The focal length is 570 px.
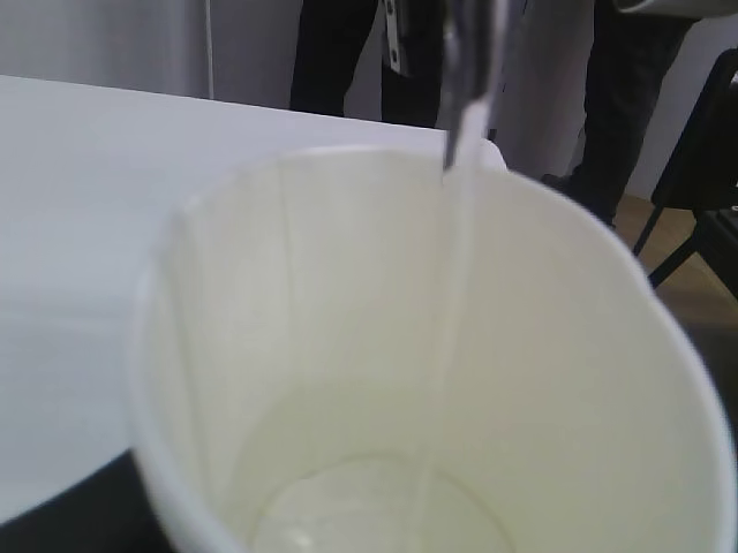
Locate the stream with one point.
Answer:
(460,300)

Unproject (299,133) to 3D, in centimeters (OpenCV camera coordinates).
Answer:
(-6.2, -11.0, 50.1)

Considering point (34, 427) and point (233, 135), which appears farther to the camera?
point (233, 135)

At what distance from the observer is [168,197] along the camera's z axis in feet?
1.25

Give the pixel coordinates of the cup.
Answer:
(255, 347)

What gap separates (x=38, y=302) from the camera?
280 millimetres

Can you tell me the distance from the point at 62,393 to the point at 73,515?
0.629 ft

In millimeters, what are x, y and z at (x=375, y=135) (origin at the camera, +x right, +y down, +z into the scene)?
(6, -112, 518)

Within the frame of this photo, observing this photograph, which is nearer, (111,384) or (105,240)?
(111,384)

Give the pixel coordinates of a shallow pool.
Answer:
(369,512)

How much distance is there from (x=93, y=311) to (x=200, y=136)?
226mm

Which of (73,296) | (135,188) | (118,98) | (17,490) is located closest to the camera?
(17,490)

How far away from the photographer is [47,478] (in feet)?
0.67

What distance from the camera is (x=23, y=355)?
251mm

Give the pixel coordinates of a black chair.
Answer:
(703, 173)

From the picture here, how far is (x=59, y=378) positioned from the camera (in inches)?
9.54

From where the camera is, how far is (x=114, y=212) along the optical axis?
35.8 cm

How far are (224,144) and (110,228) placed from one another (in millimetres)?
145

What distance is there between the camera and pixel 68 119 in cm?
46.3

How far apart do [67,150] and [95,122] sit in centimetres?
5.5

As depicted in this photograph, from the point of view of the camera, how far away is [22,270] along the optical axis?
300 millimetres
